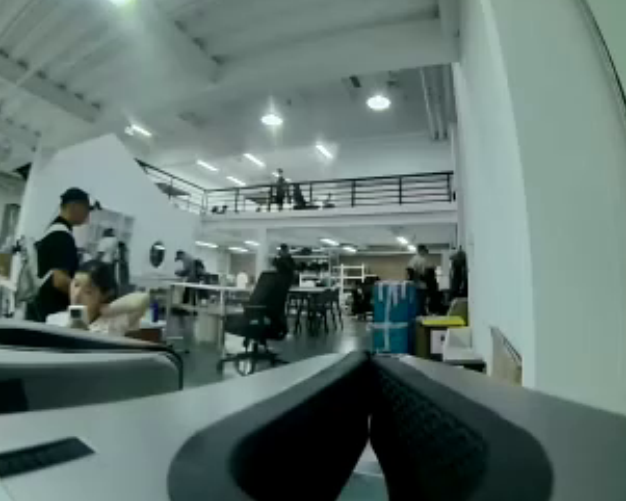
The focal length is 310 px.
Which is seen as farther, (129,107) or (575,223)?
(129,107)

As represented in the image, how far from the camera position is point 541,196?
452mm

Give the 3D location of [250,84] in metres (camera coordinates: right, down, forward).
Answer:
(-0.547, -1.314, 2.310)

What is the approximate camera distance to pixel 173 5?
1733mm

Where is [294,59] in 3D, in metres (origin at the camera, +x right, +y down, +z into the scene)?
(-0.189, -1.435, 2.108)

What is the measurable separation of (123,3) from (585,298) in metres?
2.571

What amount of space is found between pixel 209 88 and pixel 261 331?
223.9 cm

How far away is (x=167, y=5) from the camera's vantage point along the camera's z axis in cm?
172.7

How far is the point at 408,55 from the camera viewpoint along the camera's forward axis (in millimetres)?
1786

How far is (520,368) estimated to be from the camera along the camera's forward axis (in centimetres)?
52.8

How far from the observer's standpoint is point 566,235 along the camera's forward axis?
42.9cm

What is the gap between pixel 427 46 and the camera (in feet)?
5.705

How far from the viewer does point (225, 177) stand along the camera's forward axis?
16.641 feet

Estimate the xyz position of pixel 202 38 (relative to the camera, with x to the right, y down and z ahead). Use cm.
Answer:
(-93.7, -160.6, 209.4)

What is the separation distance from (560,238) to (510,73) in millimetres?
355

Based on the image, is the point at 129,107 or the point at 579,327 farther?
the point at 129,107

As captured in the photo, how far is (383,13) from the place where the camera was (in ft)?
5.664

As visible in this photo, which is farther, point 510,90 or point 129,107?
point 129,107

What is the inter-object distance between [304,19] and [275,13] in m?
0.214

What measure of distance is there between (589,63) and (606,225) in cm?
35.5

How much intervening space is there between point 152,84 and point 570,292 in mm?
3362
